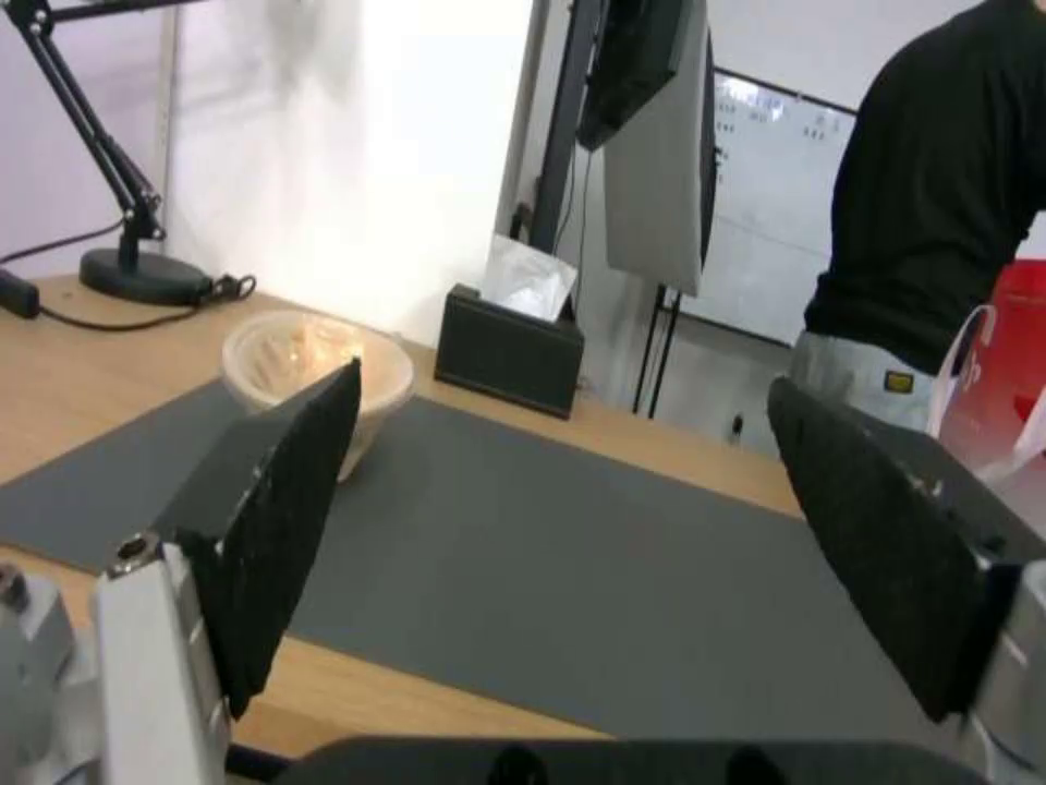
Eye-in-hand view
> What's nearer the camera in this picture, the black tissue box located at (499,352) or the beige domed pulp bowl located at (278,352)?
The beige domed pulp bowl.
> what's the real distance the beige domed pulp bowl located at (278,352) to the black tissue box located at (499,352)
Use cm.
30.9 centimeters.
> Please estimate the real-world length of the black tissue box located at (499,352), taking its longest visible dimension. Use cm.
19.2 centimeters.
